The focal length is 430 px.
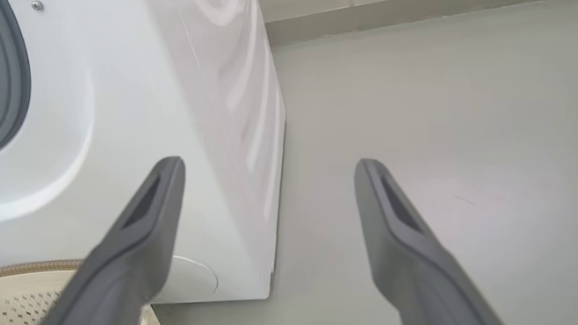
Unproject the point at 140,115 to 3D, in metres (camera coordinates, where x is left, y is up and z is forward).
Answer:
(0.133, 0.042, 0.376)

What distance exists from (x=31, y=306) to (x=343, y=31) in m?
0.93

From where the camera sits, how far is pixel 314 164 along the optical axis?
0.79 m

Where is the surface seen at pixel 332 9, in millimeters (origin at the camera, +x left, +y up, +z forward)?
(-110, 399, 1112)

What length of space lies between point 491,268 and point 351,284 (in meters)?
0.18

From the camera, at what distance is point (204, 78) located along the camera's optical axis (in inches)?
16.30

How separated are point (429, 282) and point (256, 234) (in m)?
0.47

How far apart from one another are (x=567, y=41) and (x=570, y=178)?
413 millimetres

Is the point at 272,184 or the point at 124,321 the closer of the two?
the point at 124,321

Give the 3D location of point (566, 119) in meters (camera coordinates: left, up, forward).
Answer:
(-0.461, 0.074, 0.749)

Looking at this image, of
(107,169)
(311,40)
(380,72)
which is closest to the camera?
(107,169)

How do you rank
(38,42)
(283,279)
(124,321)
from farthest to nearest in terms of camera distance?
(283,279) > (38,42) > (124,321)

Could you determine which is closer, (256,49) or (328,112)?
(256,49)

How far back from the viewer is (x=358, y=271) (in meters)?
0.61

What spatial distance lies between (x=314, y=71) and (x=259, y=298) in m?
0.61

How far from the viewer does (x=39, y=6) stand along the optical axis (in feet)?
1.08

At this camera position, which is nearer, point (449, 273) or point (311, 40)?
point (449, 273)

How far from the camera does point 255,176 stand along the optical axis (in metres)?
0.57

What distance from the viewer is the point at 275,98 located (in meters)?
0.79

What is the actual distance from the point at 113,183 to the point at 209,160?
109mm

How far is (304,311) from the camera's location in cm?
58.1

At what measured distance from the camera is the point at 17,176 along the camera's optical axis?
464mm

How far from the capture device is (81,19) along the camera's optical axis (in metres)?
0.32
